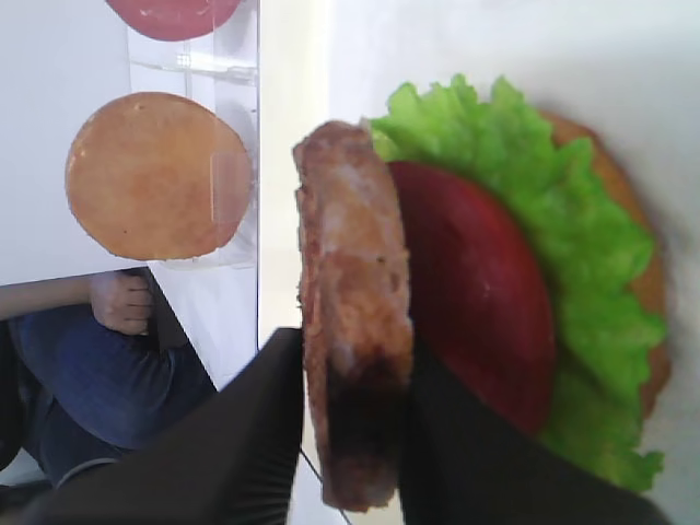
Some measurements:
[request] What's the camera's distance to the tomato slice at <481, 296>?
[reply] 11.3 centimeters
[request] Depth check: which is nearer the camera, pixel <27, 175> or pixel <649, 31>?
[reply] pixel <649, 31>
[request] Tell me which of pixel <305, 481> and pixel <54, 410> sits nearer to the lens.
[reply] pixel <305, 481>
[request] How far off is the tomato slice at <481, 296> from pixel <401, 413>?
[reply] 3.2 centimeters
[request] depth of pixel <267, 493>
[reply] 7.8 centimeters
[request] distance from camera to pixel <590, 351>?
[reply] 10.5 centimeters
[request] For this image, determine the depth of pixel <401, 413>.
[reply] 9.6 centimeters
